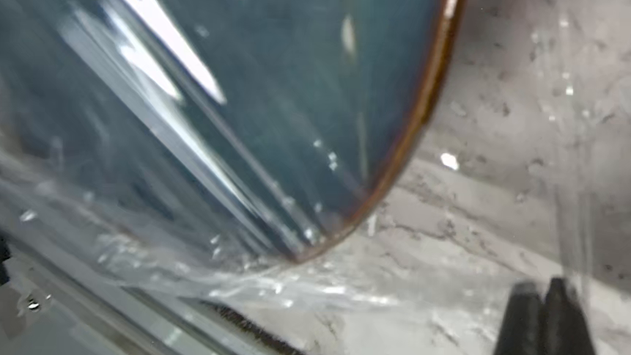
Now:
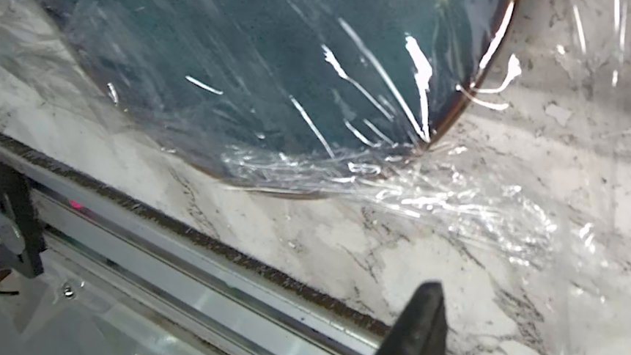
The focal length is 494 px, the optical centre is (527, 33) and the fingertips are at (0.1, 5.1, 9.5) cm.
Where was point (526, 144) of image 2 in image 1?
[504, 210]
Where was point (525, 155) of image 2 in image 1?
[503, 223]
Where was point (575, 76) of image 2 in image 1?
[567, 130]
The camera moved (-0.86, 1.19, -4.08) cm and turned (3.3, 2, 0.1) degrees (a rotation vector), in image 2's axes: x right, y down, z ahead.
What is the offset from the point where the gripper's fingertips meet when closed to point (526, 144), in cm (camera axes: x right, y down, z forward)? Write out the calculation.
Match in image 1: (504, 210)
Lens distortion: small
Without the rotation = (504, 210) rotated by (-3.3, -2, -0.1) degrees = (486, 243)
Disparity in y = 243 − 144 = 99 px
Pixels from centre = 243 − 33 = 210 px
Depth = (focal length × move down − pixels from centre × move ahead) / disparity = (494 × 1.19 − 210 × (-4.08)) / 99 = (587.86 − (-856.8)) / 99 = 1444.66 / 99 = 14.6 cm
Right of the camera ≈ 0.0 cm
Down from the camera ≈ 3.1 cm
From the fingertips = (right, down, depth) − fingertips = (0.0, 3.1, 14.6) − (0.1, 5.1, 9.5) = (-0.1, -2.0, 5.1) cm
Would closing now pinch that exact spot? no
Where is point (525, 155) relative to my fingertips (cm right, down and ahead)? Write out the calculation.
Match in image 1: (503, 223)
Lens distortion: small
Without the rotation = (503, 223) rotated by (-3.3, -2, -0.1) degrees = (485, 257)
Disparity in y = 257 − 155 = 102 px
Pixels from centre = 257 − 33 = 224 px
Depth = (focal length × move down − pixels from centre × move ahead) / disparity = (494 × 1.19 − 224 × (-4.08)) / 102 = (587.86 − (-913.92)) / 102 = 1501.78 / 102 = 14.7 cm
Right of the camera ≈ -0.1 cm
Down from the camera ≈ 3.4 cm
From the fingertips = (right, down, depth) − fingertips = (-0.1, 3.4, 14.7) − (0.1, 5.1, 9.5) = (-0.2, -1.7, 5.2) cm
Would closing now pinch that exact spot? no
